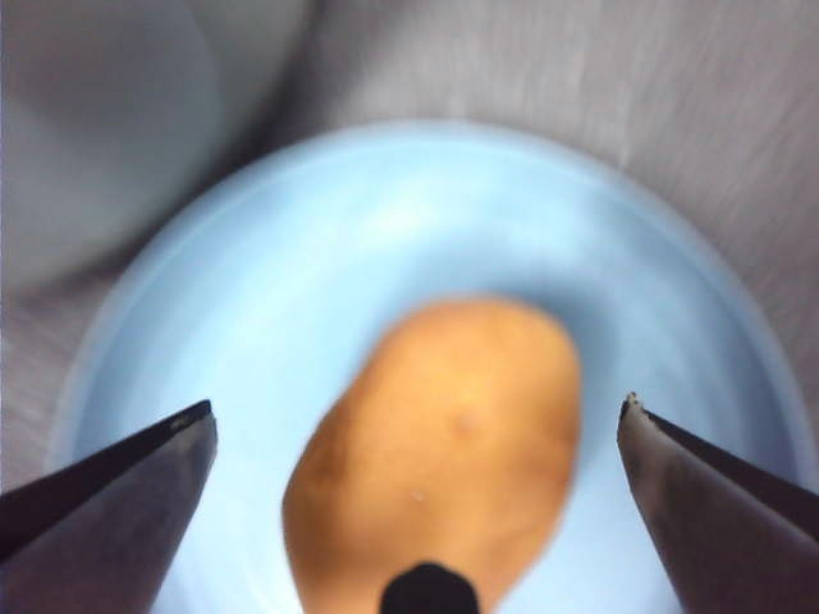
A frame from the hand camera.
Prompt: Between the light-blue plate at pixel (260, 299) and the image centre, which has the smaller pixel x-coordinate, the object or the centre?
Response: the object

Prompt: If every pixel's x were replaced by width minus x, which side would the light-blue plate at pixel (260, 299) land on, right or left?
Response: right

